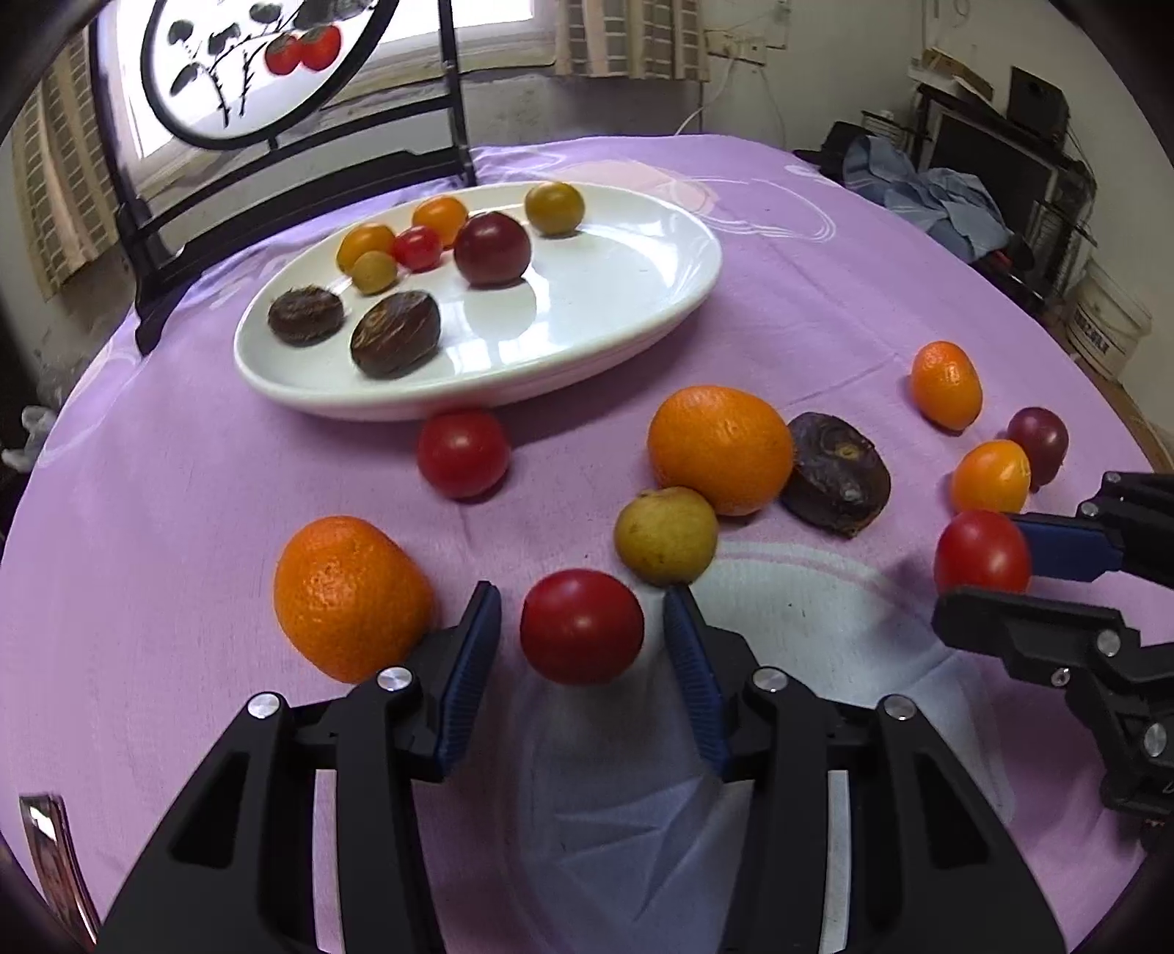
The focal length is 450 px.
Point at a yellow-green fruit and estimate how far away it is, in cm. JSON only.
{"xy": [665, 536], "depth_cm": 11.5}
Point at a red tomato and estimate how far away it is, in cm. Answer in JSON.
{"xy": [582, 627], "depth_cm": 10.0}
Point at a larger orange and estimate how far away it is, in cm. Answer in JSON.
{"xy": [720, 449], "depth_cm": 11.9}
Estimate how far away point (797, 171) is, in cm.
38.7
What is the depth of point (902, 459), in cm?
15.6
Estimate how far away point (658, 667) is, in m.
0.115
